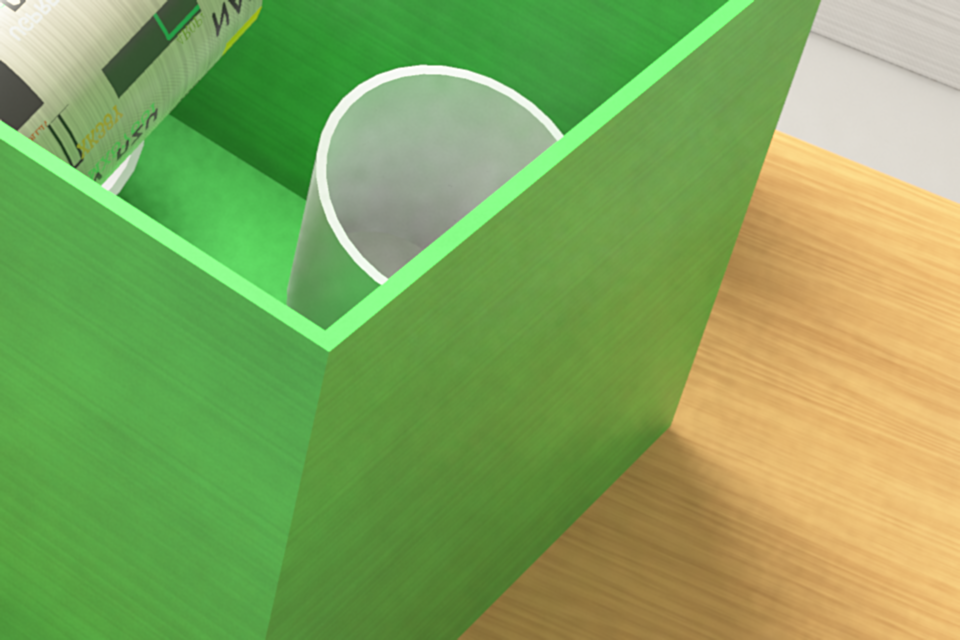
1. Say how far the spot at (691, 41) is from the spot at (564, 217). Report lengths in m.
0.06 m.
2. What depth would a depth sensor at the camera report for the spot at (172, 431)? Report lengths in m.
0.68 m.
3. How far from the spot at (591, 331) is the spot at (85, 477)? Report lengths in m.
0.17 m.
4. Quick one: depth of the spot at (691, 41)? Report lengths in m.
0.75 m.
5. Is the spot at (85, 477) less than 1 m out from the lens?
Yep.
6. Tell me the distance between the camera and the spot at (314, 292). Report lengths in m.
0.85 m.
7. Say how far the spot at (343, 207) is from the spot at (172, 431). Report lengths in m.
0.22 m.
